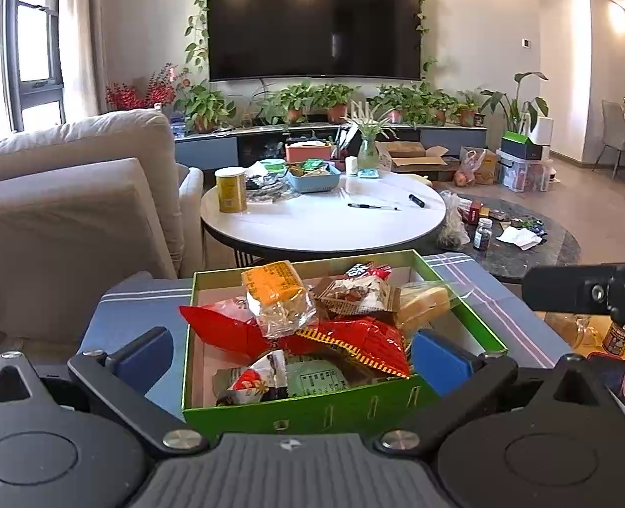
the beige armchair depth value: 0.467 m
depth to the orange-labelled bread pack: 0.283 m
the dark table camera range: 0.979 m
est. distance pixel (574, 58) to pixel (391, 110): 2.713 m
